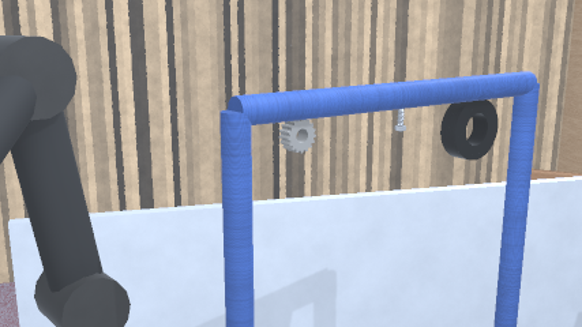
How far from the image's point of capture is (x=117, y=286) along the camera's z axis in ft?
2.077

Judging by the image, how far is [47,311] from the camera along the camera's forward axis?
0.634 m

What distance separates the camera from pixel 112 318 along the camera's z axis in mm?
634

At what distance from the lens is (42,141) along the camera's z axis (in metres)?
0.579

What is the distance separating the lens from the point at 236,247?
21.80 inches
